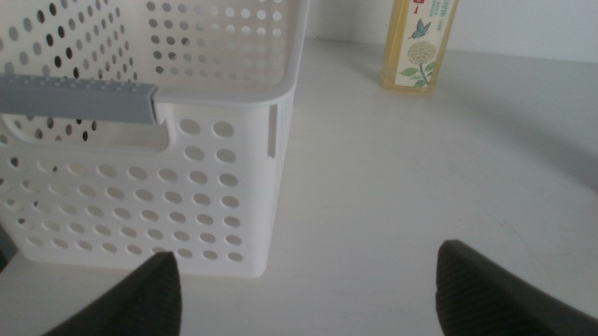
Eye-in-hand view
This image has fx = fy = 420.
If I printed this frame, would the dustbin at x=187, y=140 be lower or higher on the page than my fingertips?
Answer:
higher
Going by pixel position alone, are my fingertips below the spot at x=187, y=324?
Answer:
no
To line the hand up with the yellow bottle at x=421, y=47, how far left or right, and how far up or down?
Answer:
0.126 metres right, 0.031 metres up
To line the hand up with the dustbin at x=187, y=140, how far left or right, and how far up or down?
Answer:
0.055 metres left, 0.014 metres up
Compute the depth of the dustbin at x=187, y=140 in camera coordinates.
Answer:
about 0.194 metres
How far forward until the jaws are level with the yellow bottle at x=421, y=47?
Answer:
about 0.366 metres
